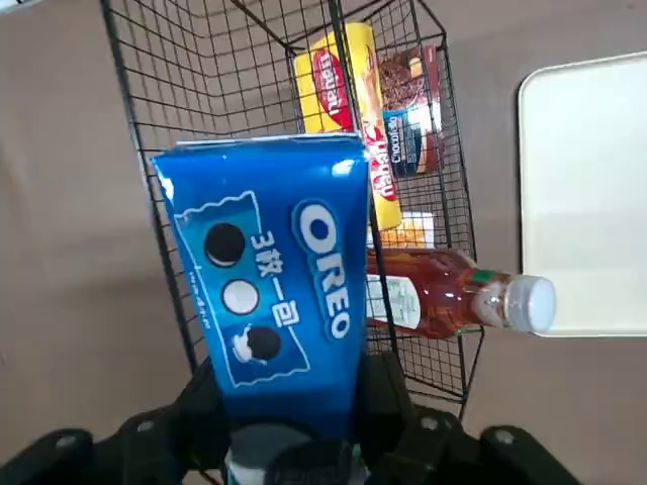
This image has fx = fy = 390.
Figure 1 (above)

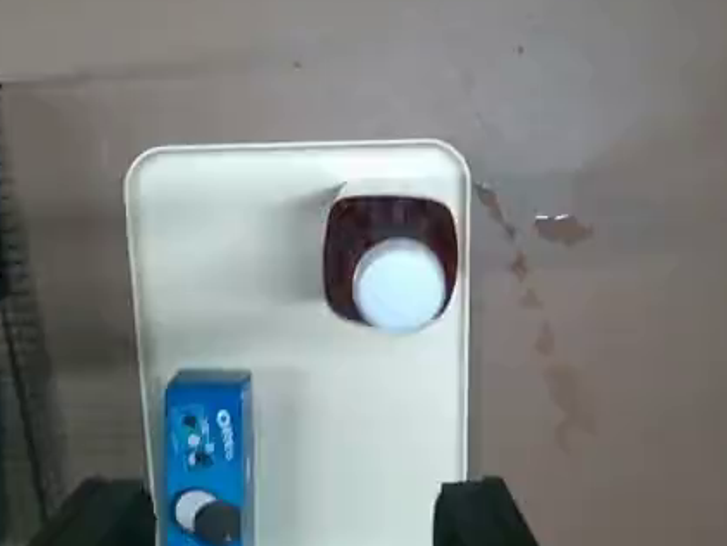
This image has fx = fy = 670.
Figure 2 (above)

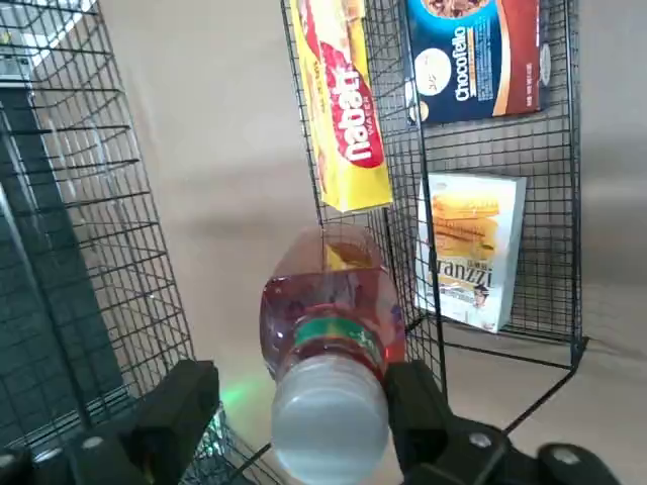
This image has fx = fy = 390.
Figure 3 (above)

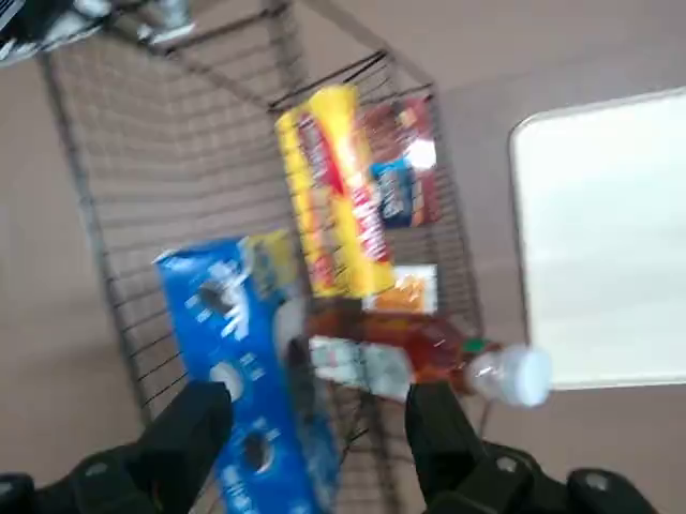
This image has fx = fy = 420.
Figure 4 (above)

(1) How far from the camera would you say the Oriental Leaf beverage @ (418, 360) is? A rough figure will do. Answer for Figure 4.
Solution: Roughly 13 inches from the viewpoint.
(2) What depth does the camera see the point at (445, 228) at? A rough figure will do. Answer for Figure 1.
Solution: The point at (445, 228) sits about 21 inches away.
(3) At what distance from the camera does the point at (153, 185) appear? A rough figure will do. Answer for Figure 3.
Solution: It's 36 inches away.
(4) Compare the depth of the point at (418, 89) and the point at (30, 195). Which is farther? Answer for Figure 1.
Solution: Looks like the point at (30, 195).
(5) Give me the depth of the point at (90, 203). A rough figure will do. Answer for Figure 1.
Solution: That's 29 inches.
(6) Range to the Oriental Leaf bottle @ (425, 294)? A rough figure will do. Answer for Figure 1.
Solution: Roughly 13 inches.
